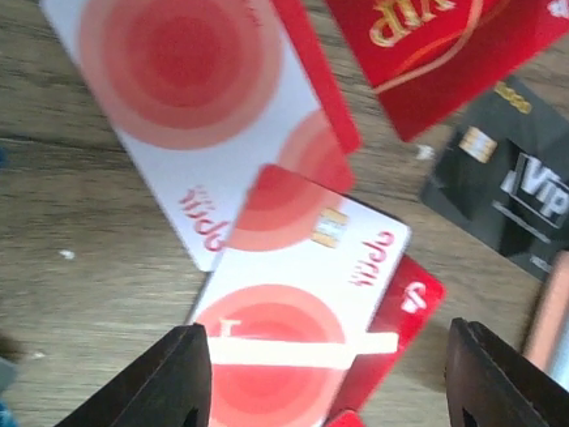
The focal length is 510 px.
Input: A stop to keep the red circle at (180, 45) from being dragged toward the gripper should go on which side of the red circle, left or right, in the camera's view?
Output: right
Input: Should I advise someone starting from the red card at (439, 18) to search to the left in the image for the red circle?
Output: yes
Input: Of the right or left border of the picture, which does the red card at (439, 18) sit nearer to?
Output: right
